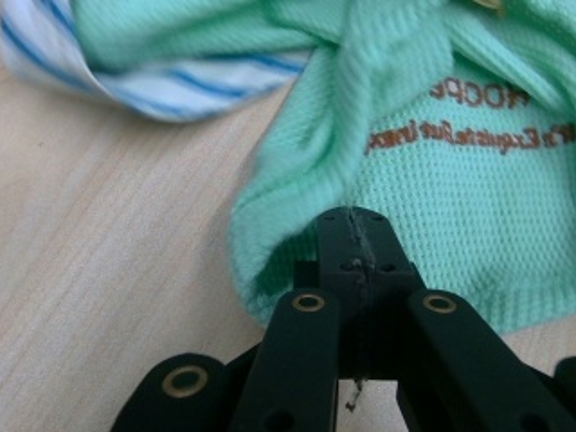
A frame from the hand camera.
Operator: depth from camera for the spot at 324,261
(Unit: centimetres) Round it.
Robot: 8 cm
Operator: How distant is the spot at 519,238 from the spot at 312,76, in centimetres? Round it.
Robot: 7 cm
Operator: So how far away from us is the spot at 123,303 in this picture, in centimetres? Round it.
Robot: 11 cm
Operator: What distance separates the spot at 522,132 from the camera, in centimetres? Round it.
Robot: 11 cm
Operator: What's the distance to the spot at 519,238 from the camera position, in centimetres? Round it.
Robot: 10 cm
